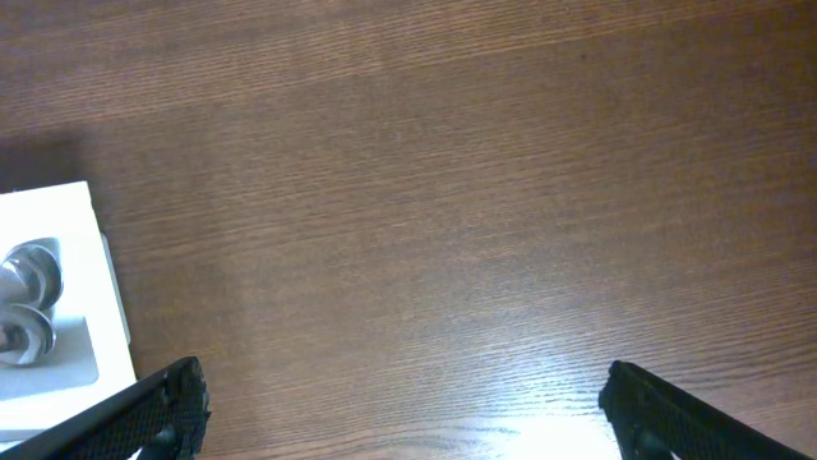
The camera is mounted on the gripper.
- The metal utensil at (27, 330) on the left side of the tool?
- Yes.
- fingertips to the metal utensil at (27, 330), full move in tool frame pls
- 9.0 in left, 3.5 in down, 5.0 in forward.
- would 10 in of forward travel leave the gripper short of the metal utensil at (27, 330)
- No.
